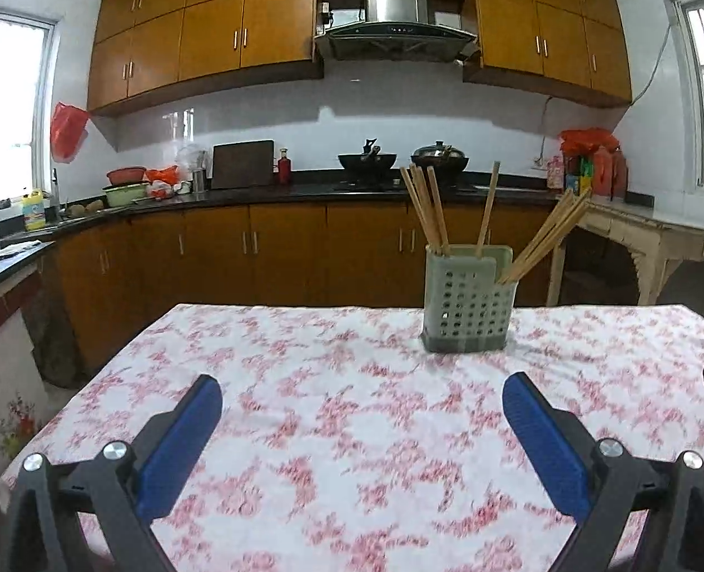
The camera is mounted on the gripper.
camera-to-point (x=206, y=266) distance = 169 cm.
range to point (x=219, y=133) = 200 cm.
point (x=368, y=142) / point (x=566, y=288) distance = 122 cm.
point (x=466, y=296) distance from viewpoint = 45 cm.
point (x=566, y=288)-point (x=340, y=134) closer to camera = Point (x=566, y=288).
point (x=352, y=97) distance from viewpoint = 190 cm.
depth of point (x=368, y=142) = 165 cm.
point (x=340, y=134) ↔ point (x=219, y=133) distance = 81 cm.
